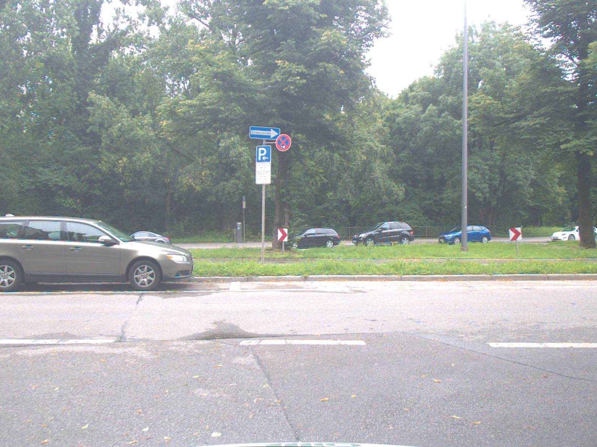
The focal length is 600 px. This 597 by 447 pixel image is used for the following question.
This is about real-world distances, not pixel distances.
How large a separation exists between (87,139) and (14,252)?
4160 cm

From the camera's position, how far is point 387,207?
5764 cm

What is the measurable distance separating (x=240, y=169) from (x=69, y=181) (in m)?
13.9

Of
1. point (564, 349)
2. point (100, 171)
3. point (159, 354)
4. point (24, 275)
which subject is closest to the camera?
point (159, 354)

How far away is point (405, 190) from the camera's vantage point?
63.5m

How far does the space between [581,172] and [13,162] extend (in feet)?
135

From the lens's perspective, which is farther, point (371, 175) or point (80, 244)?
point (371, 175)

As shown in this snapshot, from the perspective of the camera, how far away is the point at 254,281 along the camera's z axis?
48.0 feet

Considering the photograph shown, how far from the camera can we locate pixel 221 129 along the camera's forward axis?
85.3ft

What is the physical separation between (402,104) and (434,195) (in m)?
11.2

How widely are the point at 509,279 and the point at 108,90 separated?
164 ft

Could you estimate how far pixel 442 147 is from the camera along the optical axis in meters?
61.7

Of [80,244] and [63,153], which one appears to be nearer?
[80,244]

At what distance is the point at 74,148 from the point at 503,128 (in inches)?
1293

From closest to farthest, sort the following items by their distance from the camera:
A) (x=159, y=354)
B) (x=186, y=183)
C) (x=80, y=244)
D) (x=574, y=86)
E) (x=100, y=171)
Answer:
(x=159, y=354)
(x=80, y=244)
(x=574, y=86)
(x=186, y=183)
(x=100, y=171)

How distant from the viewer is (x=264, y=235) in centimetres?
5226

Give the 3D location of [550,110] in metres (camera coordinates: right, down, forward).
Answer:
(12.36, -5.31, 29.90)

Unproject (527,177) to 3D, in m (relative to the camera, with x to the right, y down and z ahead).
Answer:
(19.71, -3.75, 52.48)

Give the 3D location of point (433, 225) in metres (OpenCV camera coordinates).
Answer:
(12.80, 0.23, 57.40)

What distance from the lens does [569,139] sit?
28631 mm

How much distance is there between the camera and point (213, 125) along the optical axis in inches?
1021

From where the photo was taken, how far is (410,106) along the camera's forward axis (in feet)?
206

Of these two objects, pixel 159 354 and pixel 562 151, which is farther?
pixel 562 151
